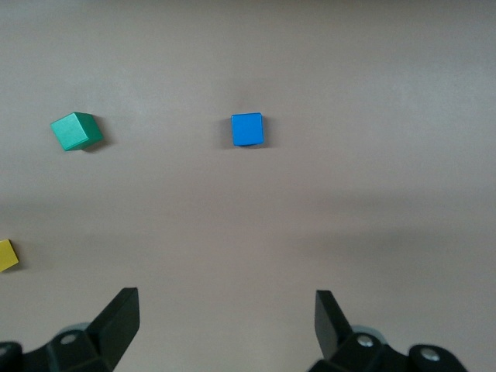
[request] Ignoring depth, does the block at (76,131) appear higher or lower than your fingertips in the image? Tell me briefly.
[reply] The block at (76,131) is higher in the image.
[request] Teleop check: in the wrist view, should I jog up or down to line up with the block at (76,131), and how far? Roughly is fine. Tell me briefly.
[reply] Move 11 centimetres up.
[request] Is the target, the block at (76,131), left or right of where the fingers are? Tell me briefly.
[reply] Left, I think.
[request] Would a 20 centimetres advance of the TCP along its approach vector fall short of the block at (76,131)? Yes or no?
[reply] Yes
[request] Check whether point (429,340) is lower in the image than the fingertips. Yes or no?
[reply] Yes.
